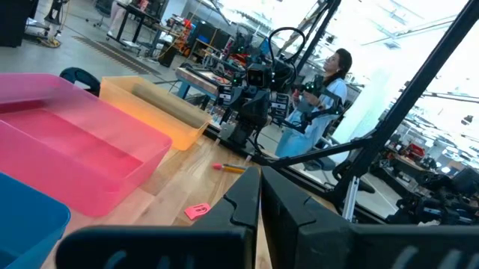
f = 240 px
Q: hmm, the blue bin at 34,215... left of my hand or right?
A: left
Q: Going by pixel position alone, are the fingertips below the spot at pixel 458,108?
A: yes
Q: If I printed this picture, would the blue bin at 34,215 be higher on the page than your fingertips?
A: no
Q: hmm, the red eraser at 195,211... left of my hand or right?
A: left
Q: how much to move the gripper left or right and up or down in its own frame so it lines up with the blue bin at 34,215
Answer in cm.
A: 19.3 left / 8.2 down
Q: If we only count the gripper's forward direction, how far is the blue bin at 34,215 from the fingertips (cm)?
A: 7.8
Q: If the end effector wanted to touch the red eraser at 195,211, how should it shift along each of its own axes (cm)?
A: 8.6 left / 19.6 down / 23.4 forward
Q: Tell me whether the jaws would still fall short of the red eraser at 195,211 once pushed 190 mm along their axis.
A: yes
